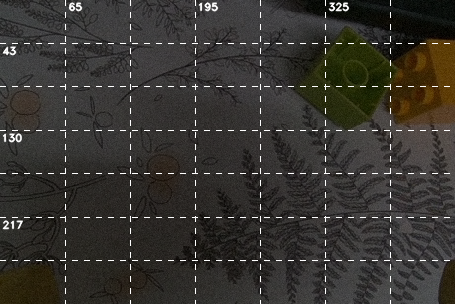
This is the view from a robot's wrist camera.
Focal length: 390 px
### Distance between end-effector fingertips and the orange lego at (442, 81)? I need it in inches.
5.1 inches

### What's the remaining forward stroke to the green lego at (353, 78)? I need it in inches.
3.9 inches

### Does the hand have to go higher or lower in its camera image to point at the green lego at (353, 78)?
up

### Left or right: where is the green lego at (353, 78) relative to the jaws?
right

